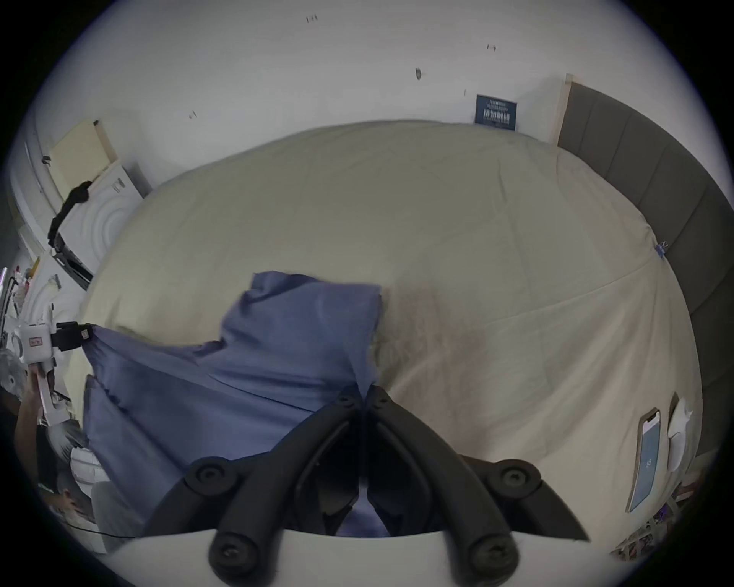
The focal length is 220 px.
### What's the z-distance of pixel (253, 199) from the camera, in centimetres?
36.5cm

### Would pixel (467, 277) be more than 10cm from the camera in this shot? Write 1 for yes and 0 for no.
1

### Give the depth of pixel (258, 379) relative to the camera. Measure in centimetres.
17.2cm

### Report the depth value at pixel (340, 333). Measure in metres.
0.183m

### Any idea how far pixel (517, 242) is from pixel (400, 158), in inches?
11.3in

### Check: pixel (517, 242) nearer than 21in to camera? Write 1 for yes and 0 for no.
1

